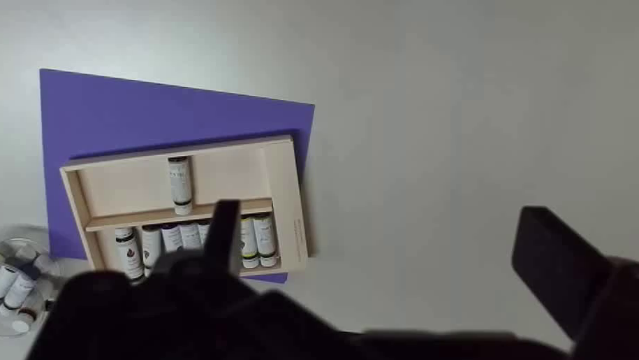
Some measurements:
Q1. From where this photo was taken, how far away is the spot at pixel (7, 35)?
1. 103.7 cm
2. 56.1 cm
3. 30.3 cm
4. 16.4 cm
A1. 2

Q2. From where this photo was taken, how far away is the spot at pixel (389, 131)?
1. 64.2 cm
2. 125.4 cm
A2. 1

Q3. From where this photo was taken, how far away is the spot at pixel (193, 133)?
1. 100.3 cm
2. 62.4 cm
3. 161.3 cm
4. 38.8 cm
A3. 2

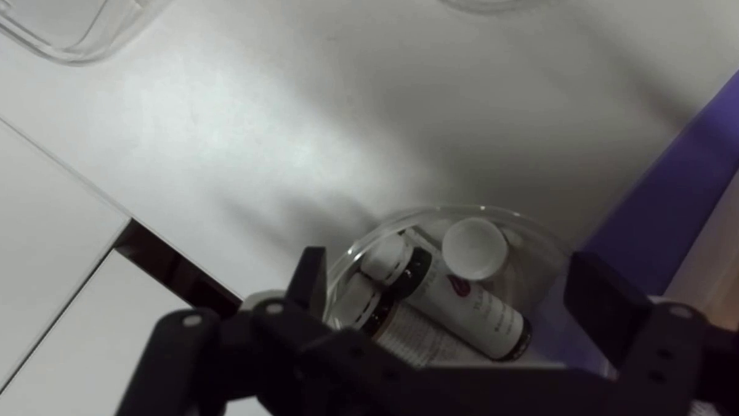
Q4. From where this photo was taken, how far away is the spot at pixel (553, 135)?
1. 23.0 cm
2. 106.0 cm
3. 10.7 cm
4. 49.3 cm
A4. 1

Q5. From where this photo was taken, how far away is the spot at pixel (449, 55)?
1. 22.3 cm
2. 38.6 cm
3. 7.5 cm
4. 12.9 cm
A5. 1

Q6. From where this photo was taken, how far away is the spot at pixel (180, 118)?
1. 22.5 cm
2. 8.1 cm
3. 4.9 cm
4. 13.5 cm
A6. 1

